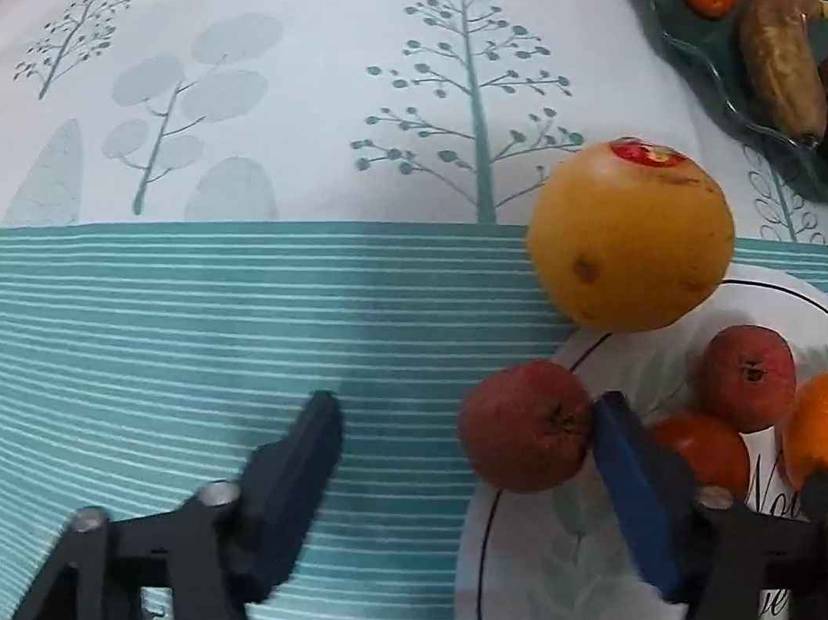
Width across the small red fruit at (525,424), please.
~0.032 m
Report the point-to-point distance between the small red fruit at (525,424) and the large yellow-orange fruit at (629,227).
~0.050 m
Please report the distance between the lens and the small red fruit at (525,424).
~0.103 m
